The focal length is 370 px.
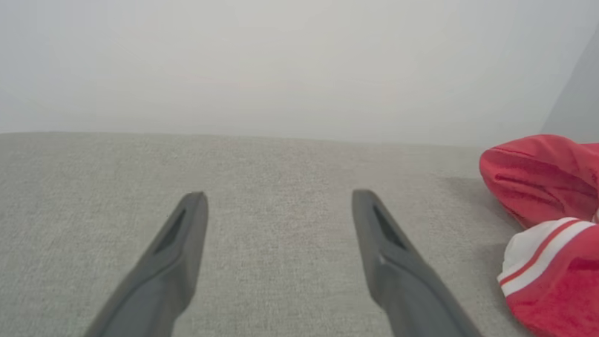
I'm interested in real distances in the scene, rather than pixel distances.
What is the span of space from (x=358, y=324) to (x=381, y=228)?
0.539 ft

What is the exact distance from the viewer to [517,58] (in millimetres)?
647

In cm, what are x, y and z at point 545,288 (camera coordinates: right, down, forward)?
(15.6, 7.6, 24.0)

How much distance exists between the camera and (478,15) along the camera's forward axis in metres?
0.582

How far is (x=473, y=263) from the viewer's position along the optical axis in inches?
11.33

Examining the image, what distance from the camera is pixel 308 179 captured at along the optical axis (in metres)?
0.354

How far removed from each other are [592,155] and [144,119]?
1.783 ft

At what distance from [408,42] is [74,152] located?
497 millimetres

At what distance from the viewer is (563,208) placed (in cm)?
30.7

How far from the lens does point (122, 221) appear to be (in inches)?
10.85

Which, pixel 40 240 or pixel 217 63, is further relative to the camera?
pixel 217 63

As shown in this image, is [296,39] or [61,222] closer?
[61,222]

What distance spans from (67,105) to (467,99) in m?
0.674

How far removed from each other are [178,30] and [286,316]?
0.415 meters

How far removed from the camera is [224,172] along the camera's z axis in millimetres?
347

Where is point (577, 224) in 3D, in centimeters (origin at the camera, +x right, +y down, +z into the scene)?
(18.2, 3.7, 24.4)

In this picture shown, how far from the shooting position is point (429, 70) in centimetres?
62.1

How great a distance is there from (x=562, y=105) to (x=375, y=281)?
843mm

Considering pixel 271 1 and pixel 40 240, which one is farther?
pixel 271 1

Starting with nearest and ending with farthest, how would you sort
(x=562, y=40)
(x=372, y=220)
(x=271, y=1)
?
(x=372, y=220)
(x=271, y=1)
(x=562, y=40)

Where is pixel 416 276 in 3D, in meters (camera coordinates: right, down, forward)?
(0.024, 0.022, 0.077)

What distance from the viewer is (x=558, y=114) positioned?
2.459 ft

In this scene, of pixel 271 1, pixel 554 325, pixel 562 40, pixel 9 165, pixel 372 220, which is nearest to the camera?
pixel 372 220
